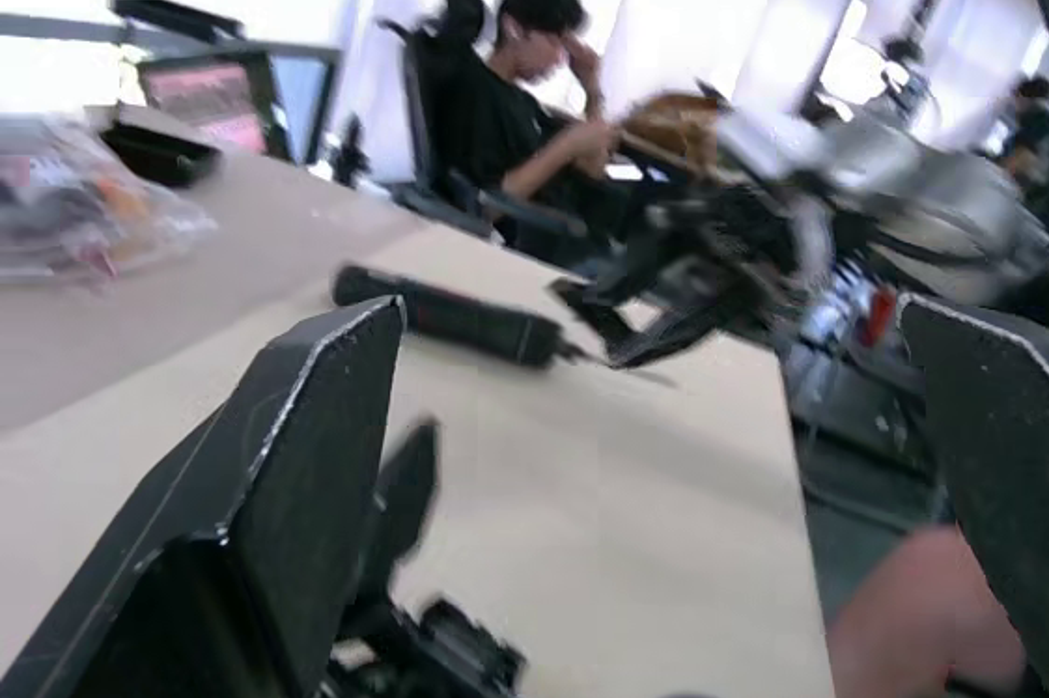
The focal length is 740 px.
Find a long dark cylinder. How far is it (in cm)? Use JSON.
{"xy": [450, 314], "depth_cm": 54.4}
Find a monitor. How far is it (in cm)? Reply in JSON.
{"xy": [234, 99], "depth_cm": 98.2}
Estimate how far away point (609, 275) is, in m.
0.377
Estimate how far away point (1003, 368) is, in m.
0.079
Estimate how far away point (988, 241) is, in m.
0.362
